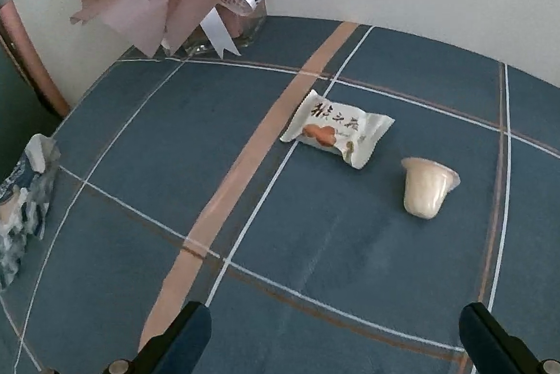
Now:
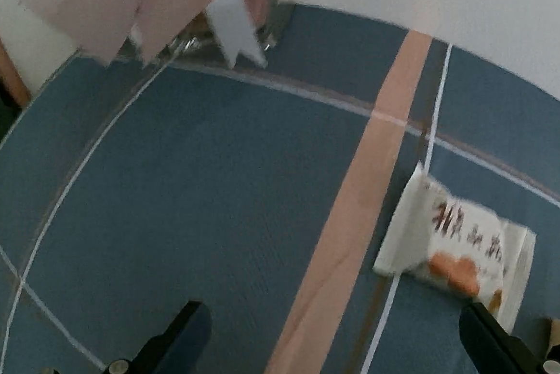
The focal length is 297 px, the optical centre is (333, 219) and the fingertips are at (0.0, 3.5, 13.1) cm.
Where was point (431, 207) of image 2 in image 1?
[313, 106]
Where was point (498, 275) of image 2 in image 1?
[351, 136]
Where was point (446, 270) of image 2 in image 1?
[313, 132]
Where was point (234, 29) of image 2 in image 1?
[219, 36]
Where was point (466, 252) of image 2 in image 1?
[329, 124]
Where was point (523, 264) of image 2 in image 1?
[378, 133]
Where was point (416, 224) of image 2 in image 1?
[303, 116]
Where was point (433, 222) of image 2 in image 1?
[311, 112]
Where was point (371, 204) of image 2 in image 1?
[286, 114]
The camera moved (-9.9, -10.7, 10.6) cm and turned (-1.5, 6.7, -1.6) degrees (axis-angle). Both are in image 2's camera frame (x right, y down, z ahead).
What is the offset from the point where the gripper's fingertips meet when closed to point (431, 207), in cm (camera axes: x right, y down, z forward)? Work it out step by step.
Same point in image 1: (313, 106)
Lens distortion: small
Without the rotation = (313, 106) rotated by (1.5, -6.7, 1.6) degrees = (281, 94)
Disparity in x = 281 - 431 = -150 px
Pixels from centre = 281 - 333 = -52 px
Depth = (focal length * move right - pixels from centre * move ahead) / disparity = (297 * (-9.9) - (-52) * 10.6) / (-150) = (-2940.3 - (-551.2)) / (-150) = -2389.1 / (-150) = 15.9 cm
Right of the camera ≈ 5.5 cm
Down from the camera ≈ -0.7 cm
From the fingertips = (right, down, depth) - fingertips = (5.5, -0.7, 15.9) - (0.0, 3.5, 13.1) = (5.5, -4.2, 2.8) cm
Between the fingers? no
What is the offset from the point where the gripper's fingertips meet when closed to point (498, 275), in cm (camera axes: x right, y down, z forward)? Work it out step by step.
Same point in image 1: (351, 136)
Lens distortion: too large to triangulate
Depth ≈ 14.0 cm
Right of the camera ≈ 8.9 cm
Down from the camera ≈ 3.0 cm
From the fingertips = (right, down, depth) - fingertips = (8.9, 3.0, 14.0) - (0.0, 3.5, 13.1) = (8.9, -0.5, 0.9) cm
Between the fingers? no
